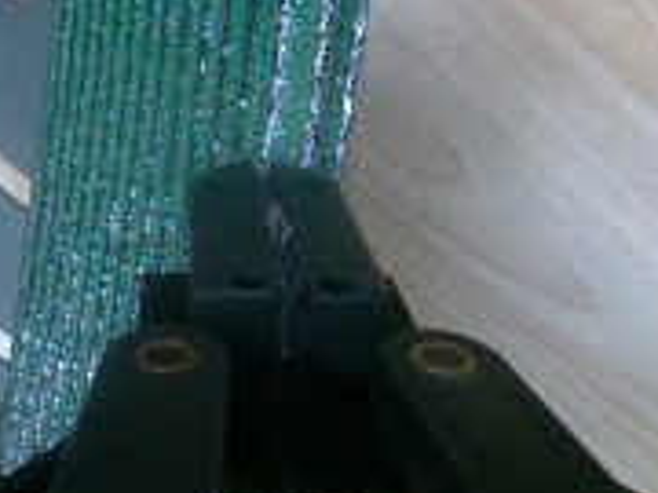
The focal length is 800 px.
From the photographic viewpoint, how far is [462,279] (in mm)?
230

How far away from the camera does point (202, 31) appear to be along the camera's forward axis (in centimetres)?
13.2

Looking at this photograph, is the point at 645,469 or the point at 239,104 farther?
the point at 645,469

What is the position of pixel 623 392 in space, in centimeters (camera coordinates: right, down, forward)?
(7.7, 3.9, 23.5)

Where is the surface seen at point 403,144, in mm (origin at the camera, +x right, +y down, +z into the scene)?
(20, -29, 227)

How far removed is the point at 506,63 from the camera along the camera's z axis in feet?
0.76

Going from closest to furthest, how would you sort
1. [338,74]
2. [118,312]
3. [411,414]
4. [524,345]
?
[411,414] < [338,74] < [118,312] < [524,345]

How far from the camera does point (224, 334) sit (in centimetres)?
7.9

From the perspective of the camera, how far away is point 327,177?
0.11m

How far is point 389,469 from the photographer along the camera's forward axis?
0.251 ft

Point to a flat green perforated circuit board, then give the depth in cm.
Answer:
[191, 104], 13.6 cm

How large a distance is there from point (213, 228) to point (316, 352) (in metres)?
0.02

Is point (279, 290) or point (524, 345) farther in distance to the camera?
point (524, 345)

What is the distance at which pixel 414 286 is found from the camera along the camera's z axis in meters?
0.23

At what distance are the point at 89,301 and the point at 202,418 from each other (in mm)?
105

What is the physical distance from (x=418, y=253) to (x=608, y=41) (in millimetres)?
79

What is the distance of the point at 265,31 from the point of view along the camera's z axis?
11.8 centimetres

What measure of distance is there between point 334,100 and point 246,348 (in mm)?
47
